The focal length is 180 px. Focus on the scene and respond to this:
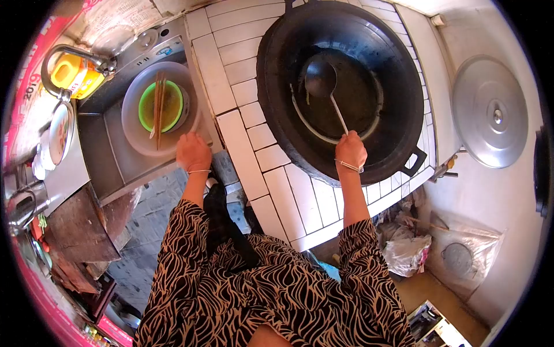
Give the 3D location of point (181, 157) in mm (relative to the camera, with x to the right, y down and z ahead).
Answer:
(-239, -37, 405)

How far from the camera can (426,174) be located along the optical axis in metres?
0.61

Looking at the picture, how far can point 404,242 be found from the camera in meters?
1.08

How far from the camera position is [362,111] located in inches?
25.09

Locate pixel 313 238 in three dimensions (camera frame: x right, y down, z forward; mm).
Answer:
(120, 213, 544)

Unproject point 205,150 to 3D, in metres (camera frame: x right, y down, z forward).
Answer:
(-0.173, -0.053, 0.409)

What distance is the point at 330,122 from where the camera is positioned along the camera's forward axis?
0.63 meters

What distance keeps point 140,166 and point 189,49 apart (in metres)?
0.52

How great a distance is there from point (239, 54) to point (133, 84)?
1.256 ft

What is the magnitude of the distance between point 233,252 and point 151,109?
0.52m

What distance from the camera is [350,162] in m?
0.39

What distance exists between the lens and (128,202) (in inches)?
25.98

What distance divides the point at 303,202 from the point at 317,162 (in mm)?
129

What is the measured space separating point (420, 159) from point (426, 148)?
19.7 cm

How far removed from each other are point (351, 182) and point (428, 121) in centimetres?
59.5

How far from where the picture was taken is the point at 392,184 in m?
0.57

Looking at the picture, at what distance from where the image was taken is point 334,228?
0.55 m

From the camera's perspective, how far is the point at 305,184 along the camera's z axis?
1.631ft
